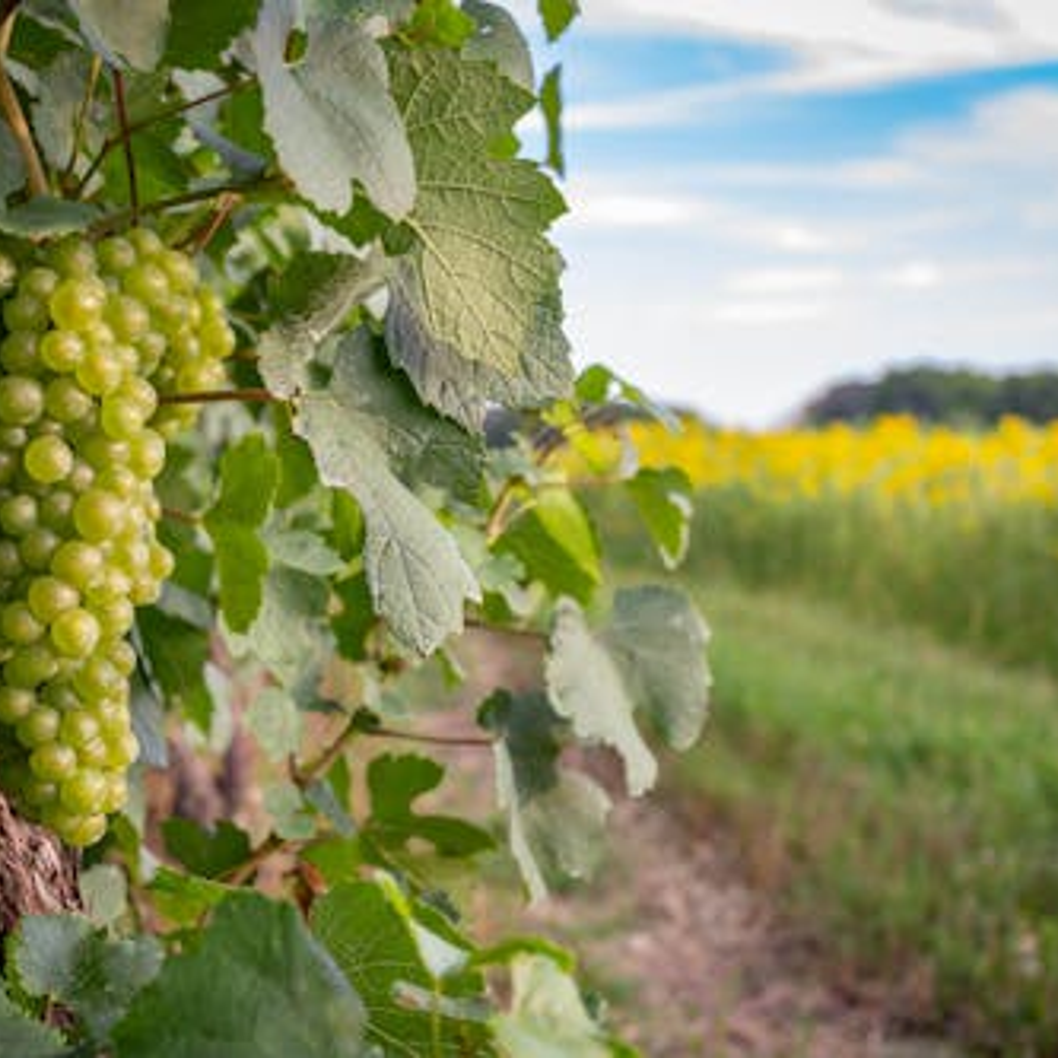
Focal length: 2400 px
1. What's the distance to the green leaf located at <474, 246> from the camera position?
About 740 millimeters.
